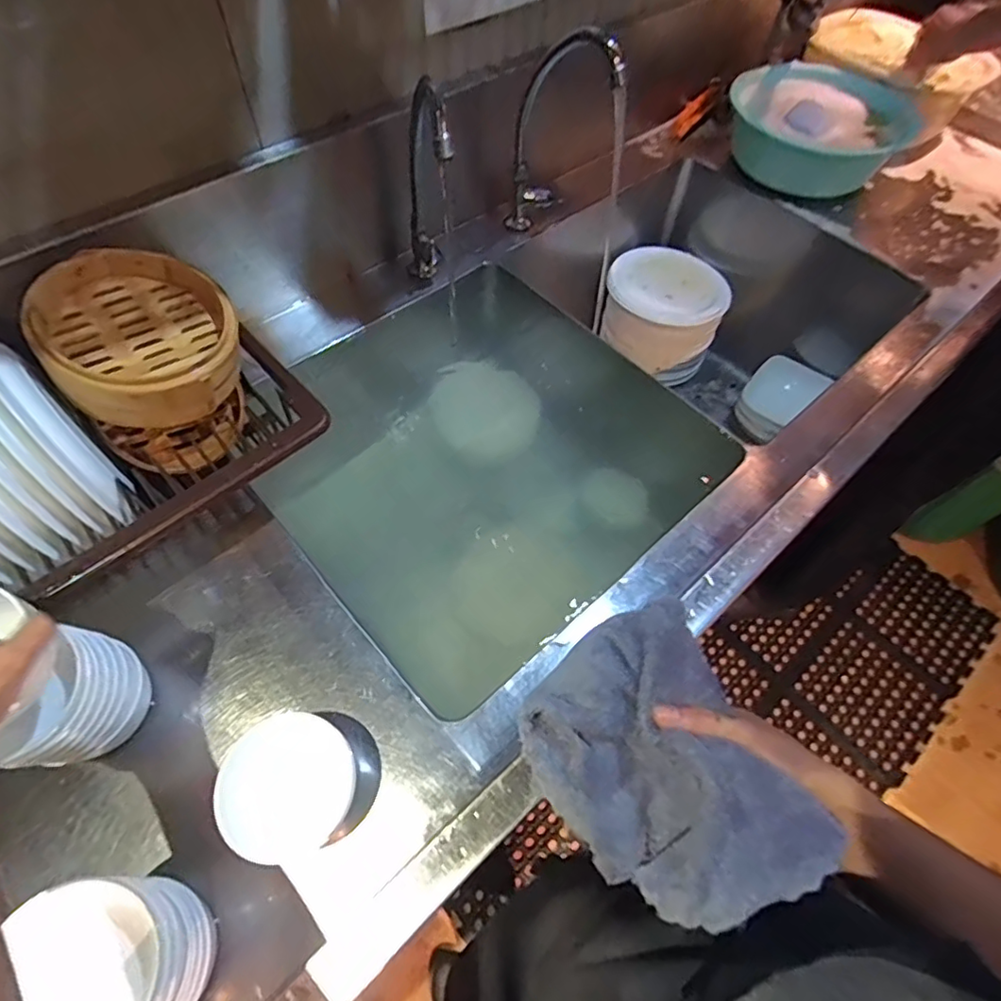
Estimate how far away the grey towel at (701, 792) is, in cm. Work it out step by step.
Edge pixels: (594, 627), (793, 902)
Actual span ≈ 20.2 cm
Apparent span = √((793 − 594)² + (902 − 627)²) = 339 px
Focal length ≈ 570 px
Depth = focal length × actual span ÷ apparent span = 570 × 20.2 ÷ 339 = 34.0 cm
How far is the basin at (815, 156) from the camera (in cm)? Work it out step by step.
Edge pixels: (731, 130), (921, 130)
Actual span ≈ 35.2 cm
Apparent span = 921 − 731 = 190 px
Depth = focal length × actual span ÷ apparent span = 570 × 35.2 ÷ 190 = 105.6 cm
